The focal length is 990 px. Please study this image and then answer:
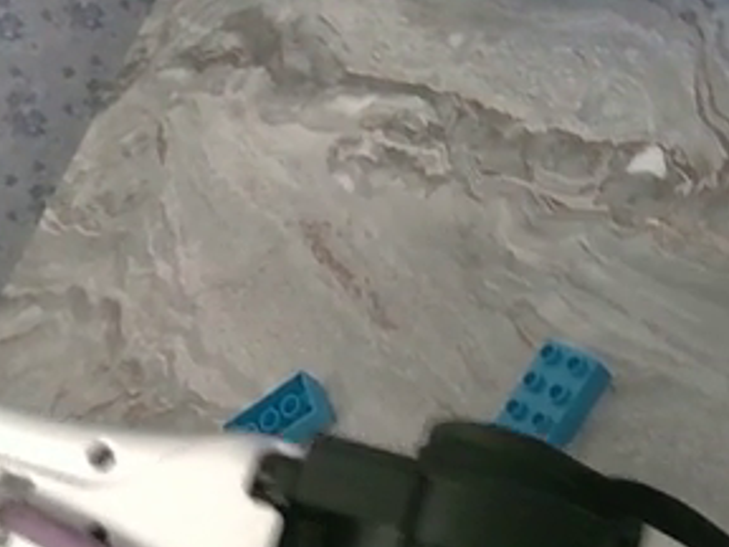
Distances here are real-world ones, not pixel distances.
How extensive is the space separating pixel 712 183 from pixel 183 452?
1.294ft

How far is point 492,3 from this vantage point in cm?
66.9

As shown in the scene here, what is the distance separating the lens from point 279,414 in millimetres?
579

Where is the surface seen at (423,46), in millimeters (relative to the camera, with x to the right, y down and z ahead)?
(37, -149, 688)

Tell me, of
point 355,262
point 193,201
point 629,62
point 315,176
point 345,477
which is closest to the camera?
point 345,477

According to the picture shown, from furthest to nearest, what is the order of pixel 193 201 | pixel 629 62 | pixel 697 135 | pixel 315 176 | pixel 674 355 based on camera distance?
pixel 193 201
pixel 315 176
pixel 629 62
pixel 697 135
pixel 674 355

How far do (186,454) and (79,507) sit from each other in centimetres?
2.5

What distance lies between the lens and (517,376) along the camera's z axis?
1.744 ft

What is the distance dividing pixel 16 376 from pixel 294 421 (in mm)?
318

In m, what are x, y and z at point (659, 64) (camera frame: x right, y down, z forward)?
(0.159, -0.112, 0.576)

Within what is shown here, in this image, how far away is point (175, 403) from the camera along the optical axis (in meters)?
0.664

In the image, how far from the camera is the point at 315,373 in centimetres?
60.8

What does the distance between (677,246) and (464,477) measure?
0.355m

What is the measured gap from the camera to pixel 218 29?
835 millimetres

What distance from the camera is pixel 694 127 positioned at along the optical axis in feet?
1.789

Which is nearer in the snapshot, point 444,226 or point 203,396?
point 444,226

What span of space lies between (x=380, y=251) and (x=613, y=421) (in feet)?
0.632

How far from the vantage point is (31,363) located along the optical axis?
0.775 meters

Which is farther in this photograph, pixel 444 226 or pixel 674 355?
pixel 444 226

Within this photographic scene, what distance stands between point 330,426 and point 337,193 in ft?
0.546

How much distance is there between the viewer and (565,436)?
0.494m

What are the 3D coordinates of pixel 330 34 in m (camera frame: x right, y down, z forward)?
(-0.027, -0.174, 0.749)
